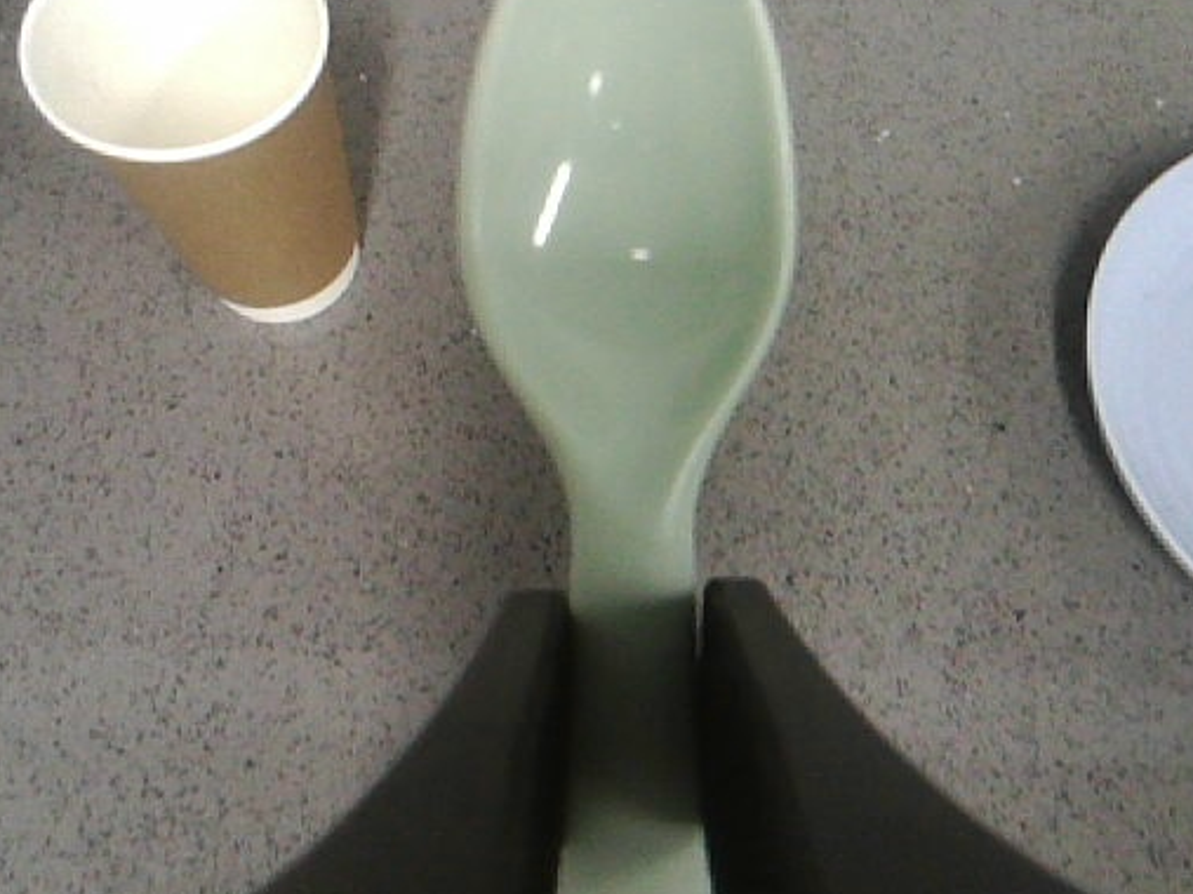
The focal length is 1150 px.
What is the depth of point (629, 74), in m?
0.134
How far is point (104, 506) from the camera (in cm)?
41.4
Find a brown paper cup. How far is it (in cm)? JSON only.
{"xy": [175, 38], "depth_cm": 38.7}
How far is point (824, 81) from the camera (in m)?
0.504
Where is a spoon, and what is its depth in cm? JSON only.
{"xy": [624, 151], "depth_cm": 13.2}
